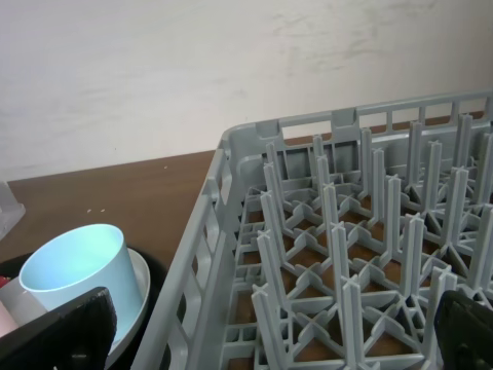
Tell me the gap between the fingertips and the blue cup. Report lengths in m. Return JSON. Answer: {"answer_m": 0.247}
